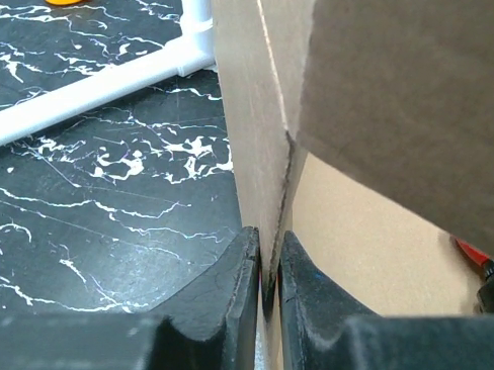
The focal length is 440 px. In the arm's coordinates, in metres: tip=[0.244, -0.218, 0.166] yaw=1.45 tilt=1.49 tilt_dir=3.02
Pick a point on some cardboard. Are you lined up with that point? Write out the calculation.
Cardboard: at (480, 68)
Where the gripper would land if lowered vertically: (272, 352)
Error right in the picture ≈ 0.031 m
Error up in the picture ≈ -0.024 m (measured in the arm's xy plane; from this camera angle, the point appears above the landing spot)
Picture right, in the arm's axes = (cos(yaw), sin(yaw)) = (cos(1.45), sin(1.45)) = (0.121, 0.993)
Picture up, in the arm's axes = (-sin(yaw), cos(yaw)) = (-0.993, 0.121)
Move = error right · picture right + error up · picture up = 0.031 · (0.121, 0.993) + (-0.024) · (-0.993, 0.121) = (0.028, 0.028) m
Target = tip + move = (0.244, -0.218) + (0.028, 0.028) = (0.272, -0.190) m
Distance to move = √(0.028² + 0.028²) = 0.040 m
Lined up (within 0.02 m)? 0.040 ≥ 0.02, so no
